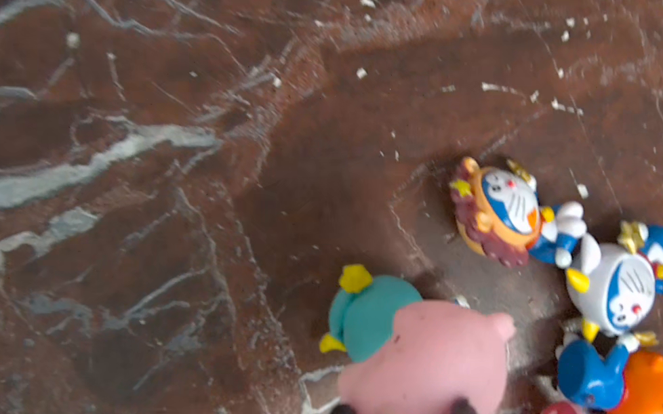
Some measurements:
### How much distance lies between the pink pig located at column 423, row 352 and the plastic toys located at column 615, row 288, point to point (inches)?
3.5

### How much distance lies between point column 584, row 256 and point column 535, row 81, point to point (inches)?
2.6

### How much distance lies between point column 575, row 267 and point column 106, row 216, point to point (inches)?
6.4

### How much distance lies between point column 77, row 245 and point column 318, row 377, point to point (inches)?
3.6

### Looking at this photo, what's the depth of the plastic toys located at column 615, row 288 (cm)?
14.2

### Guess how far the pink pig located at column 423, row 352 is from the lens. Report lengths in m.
0.094

